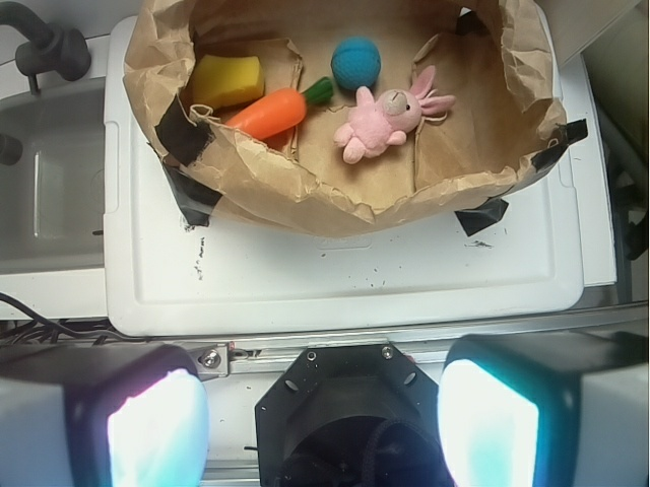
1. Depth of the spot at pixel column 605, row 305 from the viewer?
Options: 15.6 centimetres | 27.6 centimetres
27.6 centimetres
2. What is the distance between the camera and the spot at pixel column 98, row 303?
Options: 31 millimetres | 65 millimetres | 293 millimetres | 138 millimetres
293 millimetres
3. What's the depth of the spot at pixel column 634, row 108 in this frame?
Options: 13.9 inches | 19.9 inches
13.9 inches
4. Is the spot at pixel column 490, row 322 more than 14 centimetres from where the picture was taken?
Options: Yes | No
Yes
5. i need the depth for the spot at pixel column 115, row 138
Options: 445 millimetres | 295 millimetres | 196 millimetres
295 millimetres
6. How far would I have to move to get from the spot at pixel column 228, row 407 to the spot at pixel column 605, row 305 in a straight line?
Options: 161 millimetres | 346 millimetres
346 millimetres
